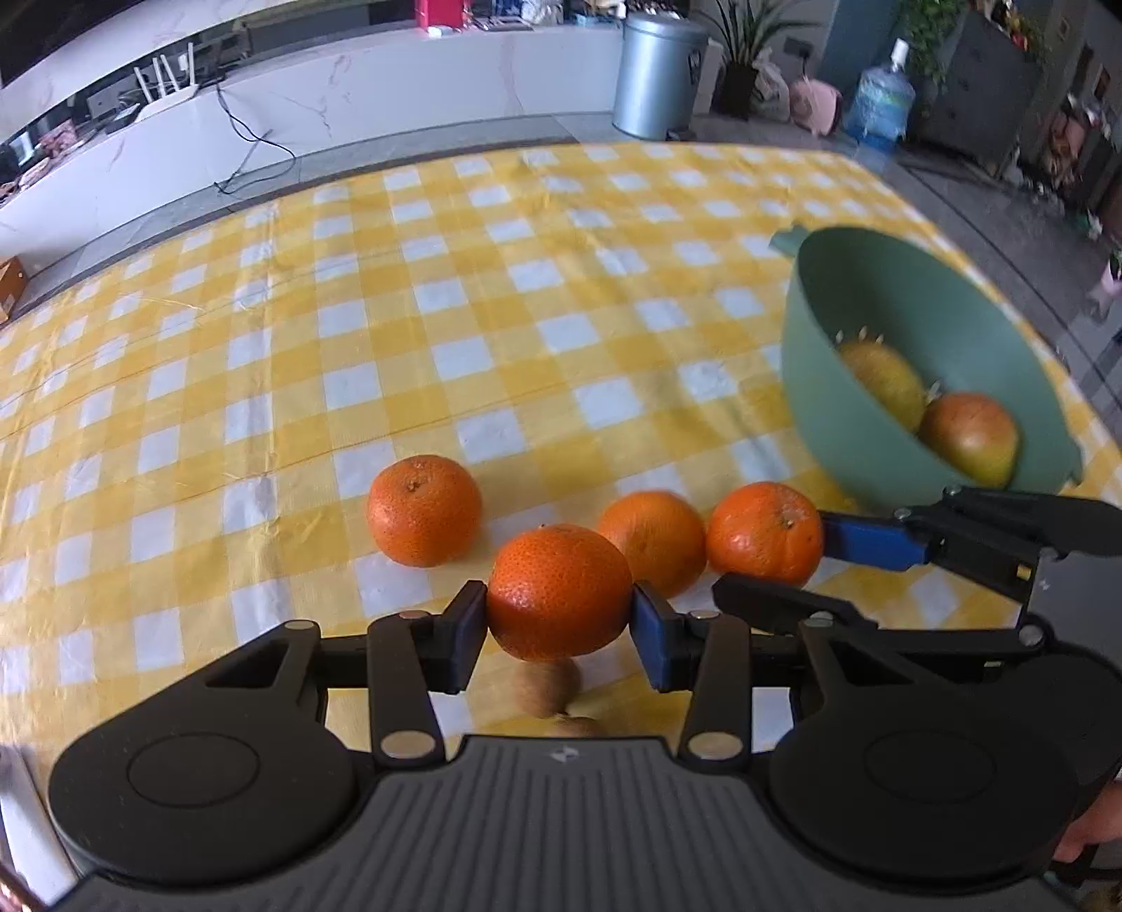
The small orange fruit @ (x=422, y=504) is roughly 46mm across.
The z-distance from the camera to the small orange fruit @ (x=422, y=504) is 194mm.
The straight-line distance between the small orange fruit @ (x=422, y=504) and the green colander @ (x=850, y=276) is 288mm.
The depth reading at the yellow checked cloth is 302mm.
